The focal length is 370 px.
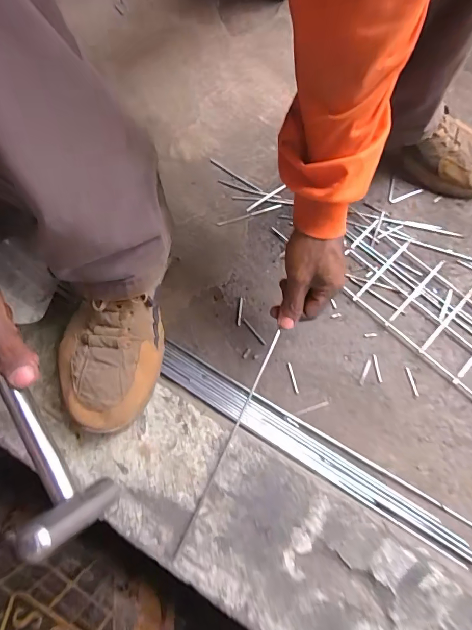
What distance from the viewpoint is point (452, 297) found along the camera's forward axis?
0.528m

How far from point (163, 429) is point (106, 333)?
0.119 m

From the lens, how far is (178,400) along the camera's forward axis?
40.6cm

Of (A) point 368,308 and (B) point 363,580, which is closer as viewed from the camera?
(B) point 363,580

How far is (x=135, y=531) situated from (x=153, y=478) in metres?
0.050

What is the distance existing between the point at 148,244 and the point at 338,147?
0.184 meters

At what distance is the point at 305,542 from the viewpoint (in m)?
0.356

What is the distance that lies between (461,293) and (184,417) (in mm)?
422

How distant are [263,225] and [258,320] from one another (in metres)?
0.151

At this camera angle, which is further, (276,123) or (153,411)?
(276,123)

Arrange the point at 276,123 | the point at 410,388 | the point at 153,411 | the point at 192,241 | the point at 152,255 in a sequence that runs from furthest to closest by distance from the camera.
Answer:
the point at 276,123 > the point at 192,241 > the point at 410,388 > the point at 153,411 > the point at 152,255

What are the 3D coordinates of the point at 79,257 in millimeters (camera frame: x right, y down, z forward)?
(-117, -43, 276)

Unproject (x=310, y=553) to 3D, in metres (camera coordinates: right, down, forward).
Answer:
(0.071, 0.228, 0.354)

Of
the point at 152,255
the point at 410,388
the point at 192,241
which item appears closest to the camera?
the point at 152,255

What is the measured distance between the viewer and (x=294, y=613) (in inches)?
13.31

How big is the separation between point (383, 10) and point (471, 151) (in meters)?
0.387

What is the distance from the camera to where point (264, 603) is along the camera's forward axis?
34.2 cm

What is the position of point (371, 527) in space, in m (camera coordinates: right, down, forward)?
(0.133, 0.208, 0.363)

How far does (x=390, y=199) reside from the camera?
1.908ft

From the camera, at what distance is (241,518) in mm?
367

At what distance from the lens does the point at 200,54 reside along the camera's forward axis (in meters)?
0.695

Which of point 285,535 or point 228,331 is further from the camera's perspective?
point 228,331

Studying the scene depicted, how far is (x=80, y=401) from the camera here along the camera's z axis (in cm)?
37.2
